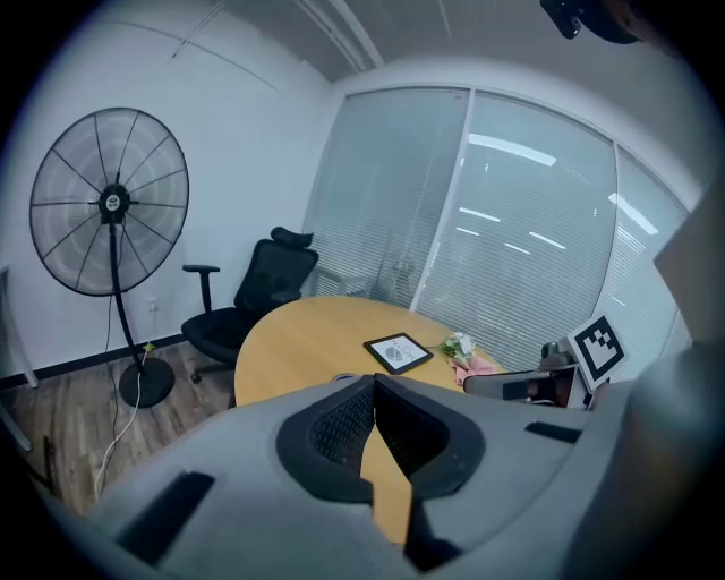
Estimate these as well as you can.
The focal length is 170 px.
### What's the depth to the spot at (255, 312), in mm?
~1055 mm

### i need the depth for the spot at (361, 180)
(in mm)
~1114 mm

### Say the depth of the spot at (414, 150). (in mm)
~919 mm

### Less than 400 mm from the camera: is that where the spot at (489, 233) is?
no

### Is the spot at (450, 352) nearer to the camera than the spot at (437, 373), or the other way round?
the spot at (437, 373)

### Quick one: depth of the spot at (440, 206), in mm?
~912 mm

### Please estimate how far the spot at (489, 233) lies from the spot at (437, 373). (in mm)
~791 mm

